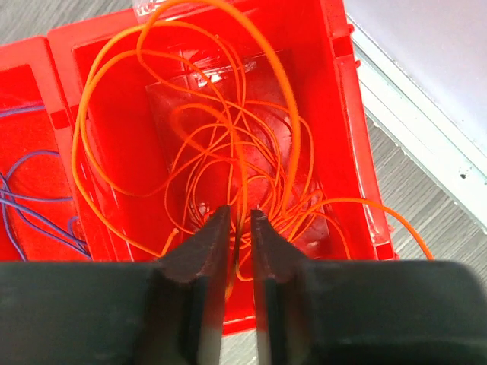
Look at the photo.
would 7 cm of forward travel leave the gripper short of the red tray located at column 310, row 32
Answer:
no
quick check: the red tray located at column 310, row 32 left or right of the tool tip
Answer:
right
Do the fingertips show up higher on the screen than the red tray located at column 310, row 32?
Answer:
no
